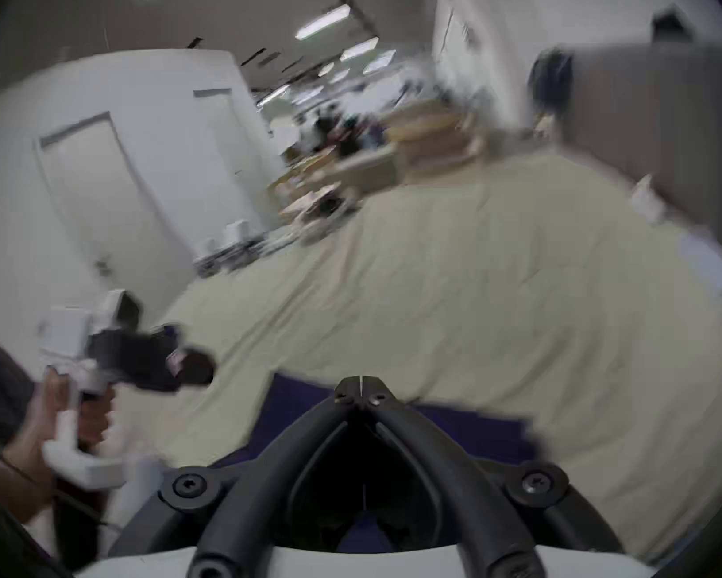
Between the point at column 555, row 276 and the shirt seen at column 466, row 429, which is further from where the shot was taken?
The point at column 555, row 276
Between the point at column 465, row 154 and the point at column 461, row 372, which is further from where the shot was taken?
The point at column 465, row 154
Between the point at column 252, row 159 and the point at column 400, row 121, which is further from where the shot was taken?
The point at column 252, row 159
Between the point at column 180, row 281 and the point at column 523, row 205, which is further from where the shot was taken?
The point at column 180, row 281
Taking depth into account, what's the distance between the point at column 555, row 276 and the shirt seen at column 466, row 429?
26.7 cm
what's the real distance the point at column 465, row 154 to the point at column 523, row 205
87.0 cm
